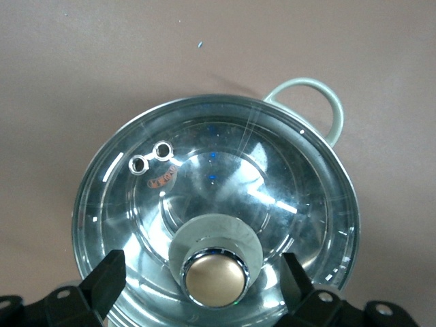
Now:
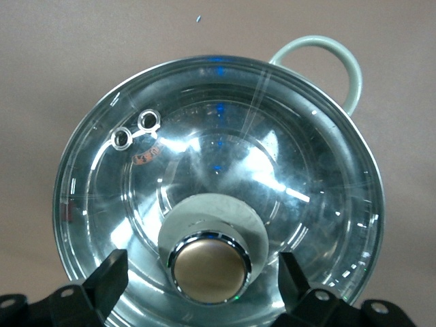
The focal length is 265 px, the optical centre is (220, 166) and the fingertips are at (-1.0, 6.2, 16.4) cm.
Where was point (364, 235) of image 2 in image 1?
[344, 242]
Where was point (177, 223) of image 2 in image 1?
[186, 238]
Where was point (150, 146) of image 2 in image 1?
[164, 173]
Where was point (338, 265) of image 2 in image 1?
[322, 269]
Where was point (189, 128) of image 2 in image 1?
[190, 146]
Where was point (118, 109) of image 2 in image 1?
[133, 135]
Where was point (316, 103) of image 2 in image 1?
[304, 135]
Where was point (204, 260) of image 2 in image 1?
[211, 272]
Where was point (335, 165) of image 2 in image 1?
[319, 184]
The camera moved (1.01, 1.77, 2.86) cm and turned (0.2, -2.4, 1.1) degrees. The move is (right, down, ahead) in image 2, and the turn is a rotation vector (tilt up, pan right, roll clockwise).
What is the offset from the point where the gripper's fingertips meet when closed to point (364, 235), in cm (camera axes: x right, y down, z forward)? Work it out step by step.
In image 1: (344, 242)
Lens distortion: small
With the camera's turn undone = (344, 242) rotated by (-0.2, 2.4, -1.1) degrees = (359, 242)
Shift in y = 242 - 235 = 7 px, too small to triangulate
Estimated depth ≈ 17.9 cm
Right of the camera ≈ 9.9 cm
Down from the camera ≈ 4.7 cm
From the fingertips = (right, down, depth) - fingertips = (9.9, 4.7, 17.9) - (-1.0, 6.2, 16.4) = (10.9, -1.5, 1.5) cm
Between the fingers? no
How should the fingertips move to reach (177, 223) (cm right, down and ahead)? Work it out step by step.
In image 1: (186, 238)
Lens distortion: small
With the camera's turn undone = (186, 238) rotated by (-0.2, 2.4, -1.1) degrees = (199, 239)
Shift in x = 199 - 177 = 22 px
Pixels from centre = 199 - 220 = -21 px
Depth = (focal length * move right - pixels from centre * move ahead) / shift = (265 * 1.01 - (-21) * 2.86) / 22 = (267.65 - (-60.06)) / 22 = 327.71 / 22 = 14.9 cm
Right of the camera = (x - centre x) * depth / focal length = (177 - 220) * 14.9 / 265 = -2.4 cm
Down from the camera = (y - centre y) * depth / focal length = (223 - 166) * 14.9 / 265 = 3.2 cm
From the fingertips = (right, down, depth) - fingertips = (-2.4, 3.2, 14.9) - (-1.0, 6.2, 16.4) = (-1.4, -3.0, -1.5) cm
Between the fingers? no
